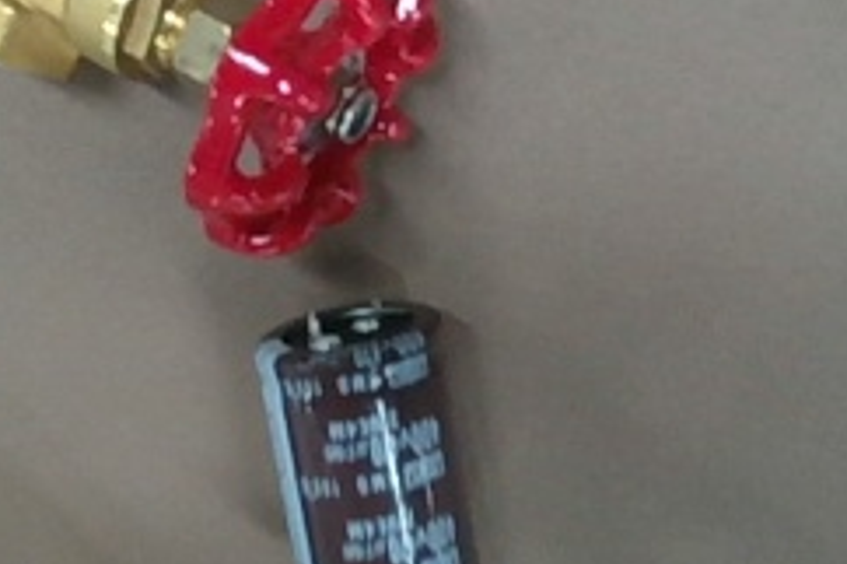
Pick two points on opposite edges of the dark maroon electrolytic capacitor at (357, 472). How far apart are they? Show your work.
Real size ≈ 2.8 cm
Opposite edges: (281, 484), (458, 457)
Size in pixels = √((458 − 281)² + (484 − 457)²) = 179 px
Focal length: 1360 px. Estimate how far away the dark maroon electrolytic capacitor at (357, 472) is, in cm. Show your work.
Distance = focal length × real size / size in pixels = 1360 × 2.8 / 179 = 21.3 cm
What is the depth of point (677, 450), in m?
0.23
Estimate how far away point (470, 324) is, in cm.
23.3
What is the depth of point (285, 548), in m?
0.24
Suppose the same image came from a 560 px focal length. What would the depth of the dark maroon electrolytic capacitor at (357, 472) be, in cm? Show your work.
Distance = focal length × real size / size in pixels = 560 × 2.8 / 179 = 8.8 cm
